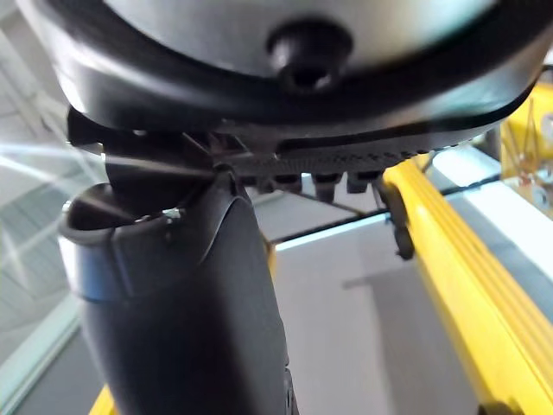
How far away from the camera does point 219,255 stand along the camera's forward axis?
0.064m

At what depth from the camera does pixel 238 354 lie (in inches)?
2.64

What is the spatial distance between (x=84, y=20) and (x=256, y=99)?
33 mm

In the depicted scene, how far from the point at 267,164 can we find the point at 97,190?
1.73 inches

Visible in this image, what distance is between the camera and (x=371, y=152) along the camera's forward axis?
2.83 inches

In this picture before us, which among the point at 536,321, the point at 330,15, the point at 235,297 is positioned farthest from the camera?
the point at 536,321

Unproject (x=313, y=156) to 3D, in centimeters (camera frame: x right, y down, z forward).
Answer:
(0.9, -1.5, 7.3)

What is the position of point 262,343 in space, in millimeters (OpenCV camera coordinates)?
(-6, 38, 75)

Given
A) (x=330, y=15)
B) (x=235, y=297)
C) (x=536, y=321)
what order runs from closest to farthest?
(x=330, y=15) → (x=235, y=297) → (x=536, y=321)

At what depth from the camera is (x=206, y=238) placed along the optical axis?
0.061 metres

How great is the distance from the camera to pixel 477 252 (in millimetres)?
363

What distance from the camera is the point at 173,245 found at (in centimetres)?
5.6

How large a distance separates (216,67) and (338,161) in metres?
0.042

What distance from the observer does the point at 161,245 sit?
0.054m

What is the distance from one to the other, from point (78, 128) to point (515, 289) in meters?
0.433

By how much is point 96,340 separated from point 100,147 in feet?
0.146

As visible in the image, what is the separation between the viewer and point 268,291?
8.5 centimetres

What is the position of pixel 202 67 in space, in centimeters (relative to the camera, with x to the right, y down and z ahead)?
(-1.5, -2.7, 5.0)

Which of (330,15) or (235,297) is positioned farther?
(235,297)

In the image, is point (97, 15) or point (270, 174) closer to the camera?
point (97, 15)

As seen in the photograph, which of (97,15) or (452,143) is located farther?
(452,143)

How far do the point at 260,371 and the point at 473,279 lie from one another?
15.82 inches

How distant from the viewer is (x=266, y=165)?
0.079 m
